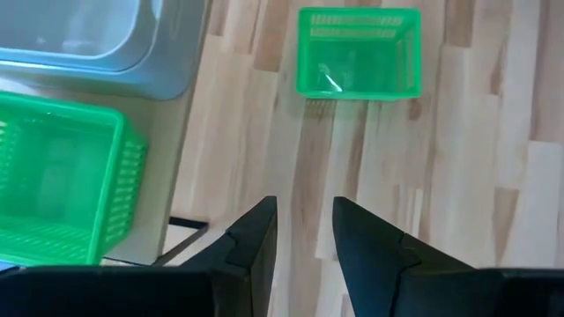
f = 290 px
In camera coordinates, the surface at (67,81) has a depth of 9 inches.
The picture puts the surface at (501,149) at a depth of 15 inches.
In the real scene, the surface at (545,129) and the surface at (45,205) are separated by 23 inches, point to point.
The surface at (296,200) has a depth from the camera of 16 inches.
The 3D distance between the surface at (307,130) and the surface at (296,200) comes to 4 inches.
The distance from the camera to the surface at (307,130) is 16 inches.
